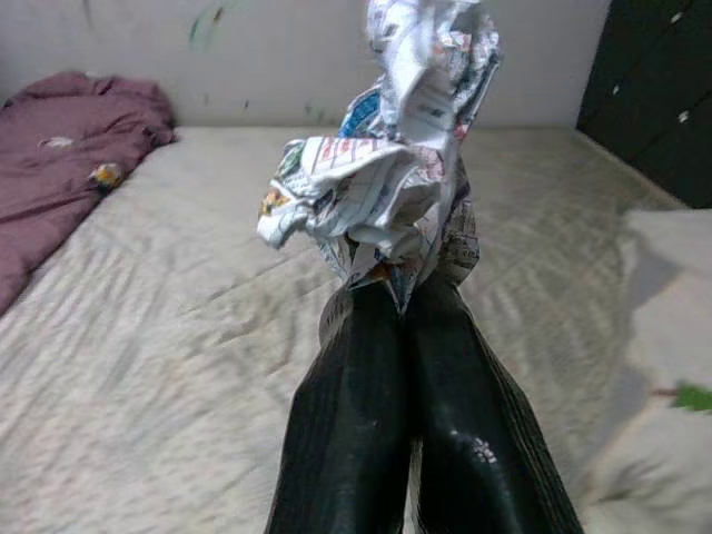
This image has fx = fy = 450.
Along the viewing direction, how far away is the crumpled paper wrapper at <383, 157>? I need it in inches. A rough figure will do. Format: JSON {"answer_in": 3}
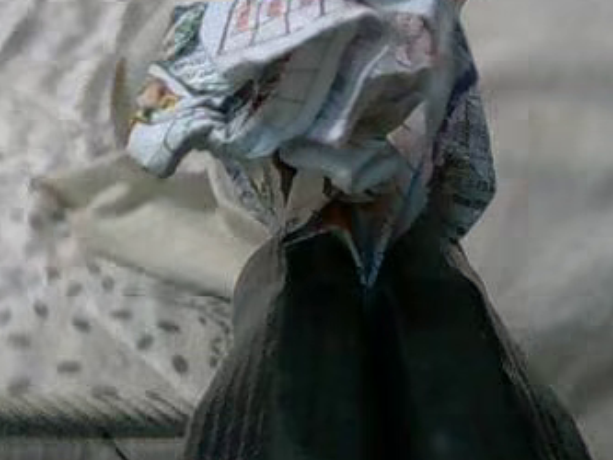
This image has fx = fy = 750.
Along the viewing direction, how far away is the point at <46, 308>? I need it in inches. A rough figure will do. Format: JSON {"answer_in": 12}
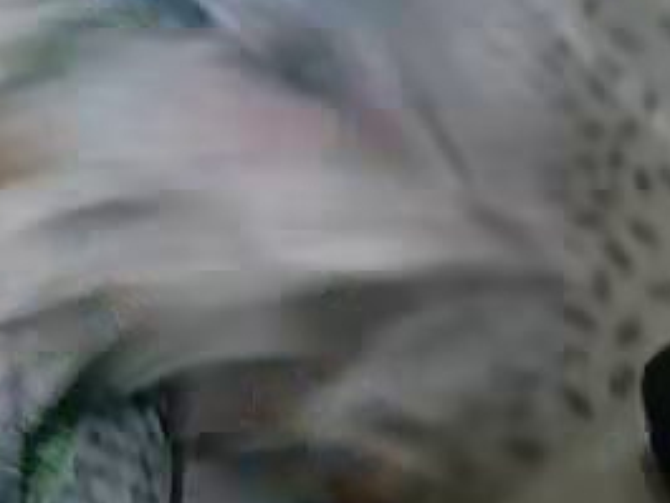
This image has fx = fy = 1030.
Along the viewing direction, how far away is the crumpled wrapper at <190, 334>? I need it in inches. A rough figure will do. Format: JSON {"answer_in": 3}
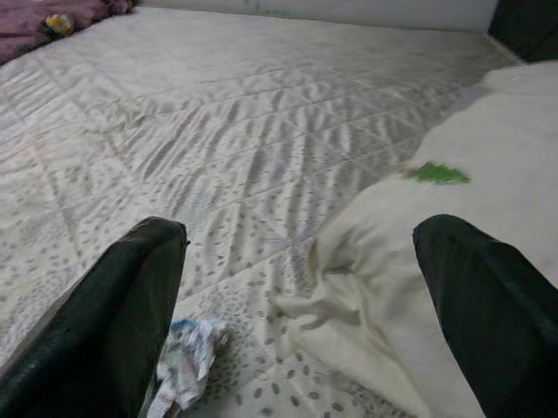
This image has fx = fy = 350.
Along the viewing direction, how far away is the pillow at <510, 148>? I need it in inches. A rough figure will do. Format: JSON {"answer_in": 11}
